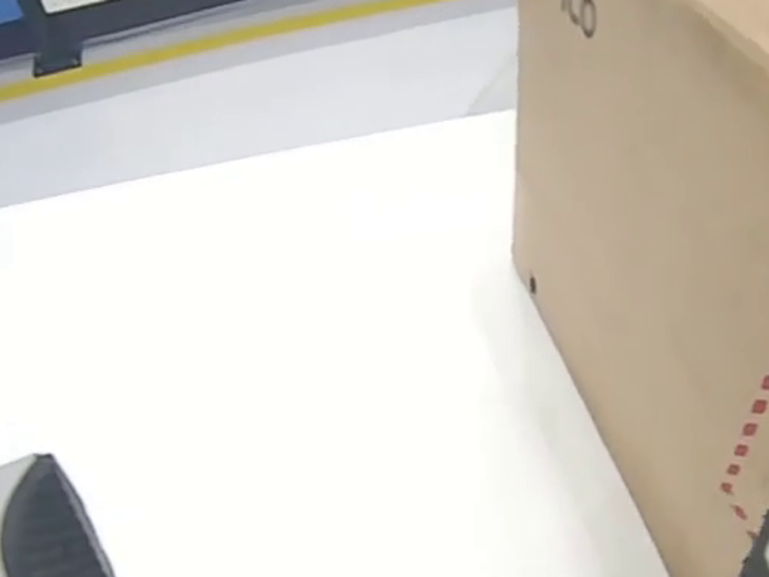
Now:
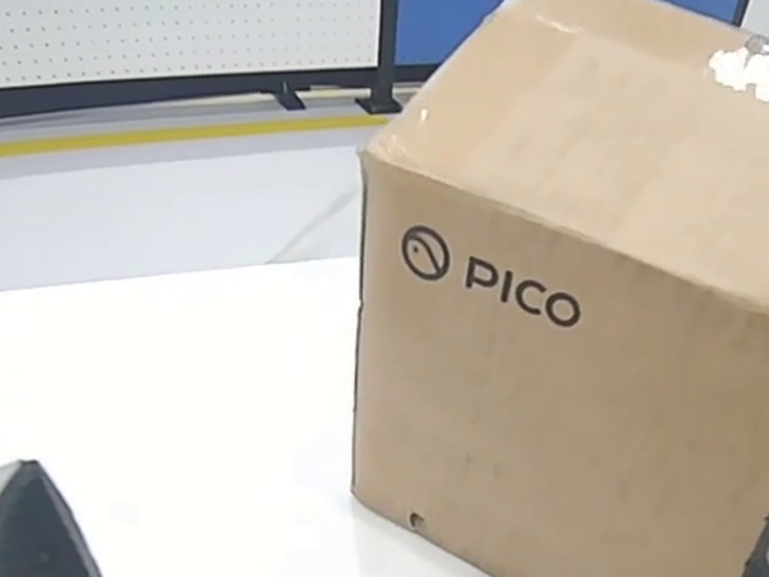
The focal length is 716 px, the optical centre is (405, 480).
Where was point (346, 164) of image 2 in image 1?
[508, 26]
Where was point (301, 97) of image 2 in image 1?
out of view
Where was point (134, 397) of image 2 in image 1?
[334, 262]
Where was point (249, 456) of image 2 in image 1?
[457, 318]
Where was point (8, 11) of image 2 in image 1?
out of view
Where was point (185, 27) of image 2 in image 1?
out of view
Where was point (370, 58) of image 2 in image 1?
out of view
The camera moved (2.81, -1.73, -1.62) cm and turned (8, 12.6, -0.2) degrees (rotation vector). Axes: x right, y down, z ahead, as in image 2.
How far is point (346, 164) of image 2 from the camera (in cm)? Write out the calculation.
Match in image 1: (508, 26)
Lens distortion: too large to triangulate
Estimated depth ≈ 208.1 cm
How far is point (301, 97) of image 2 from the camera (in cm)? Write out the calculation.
Match in image 1: out of view, so can't triangulate
Estimated depth ≈ 236.9 cm
